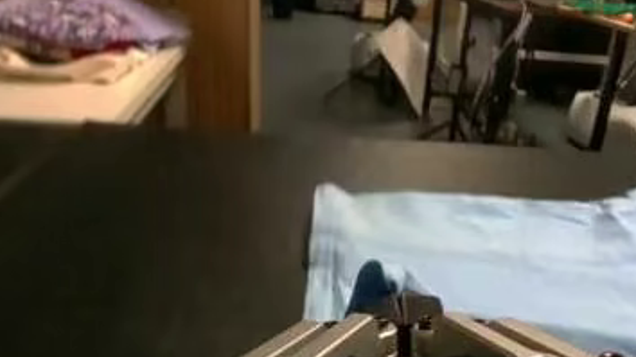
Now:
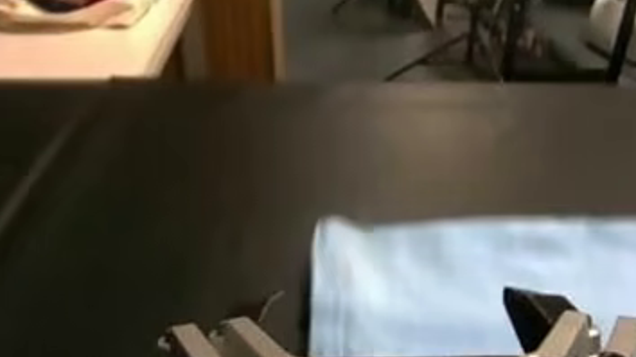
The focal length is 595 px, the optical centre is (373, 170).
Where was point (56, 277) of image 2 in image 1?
[0, 273]
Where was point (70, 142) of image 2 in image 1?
[36, 169]
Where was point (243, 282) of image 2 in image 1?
[172, 286]
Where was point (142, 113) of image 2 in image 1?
[108, 150]
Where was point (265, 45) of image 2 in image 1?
[243, 113]
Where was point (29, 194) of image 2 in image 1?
out of view
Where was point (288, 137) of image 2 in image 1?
[239, 175]
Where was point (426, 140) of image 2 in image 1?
[367, 184]
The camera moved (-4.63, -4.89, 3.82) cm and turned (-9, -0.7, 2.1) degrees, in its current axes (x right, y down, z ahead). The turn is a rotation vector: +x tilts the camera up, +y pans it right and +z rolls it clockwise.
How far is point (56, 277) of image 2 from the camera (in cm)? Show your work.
Same point in image 1: (0, 273)
Lens distortion: small
Without the rotation = (0, 273) rotated by (9, 0.7, -2.1) degrees = (18, 191)
Parallax in y = 191 - 277 = -86 px
Pixels from centre = 191 - 170 = 21 px
Depth = (focal length * move down - pixels from centre * move ahead) / parallax = (595 * (-4.89) - 21 * 3.82) / (-86) = (-2909.55 - 80.22) / (-86) = -2989.77 / (-86) = 34.8 cm
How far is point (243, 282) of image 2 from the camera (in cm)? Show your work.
Same point in image 1: (172, 286)
Lens distortion: small
Without the rotation = (172, 286) rotated by (9, 0.7, -2.1) degrees = (186, 198)
Parallax in y = 198 - 282 = -84 px
Pixels from centre = 198 - 170 = 28 px
Depth = (focal length * move down - pixels from centre * move ahead) / parallax = (595 * (-4.89) - 28 * 3.82) / (-84) = (-2909.55 - 106.96) / (-84) = -3016.51 / (-84) = 35.9 cm
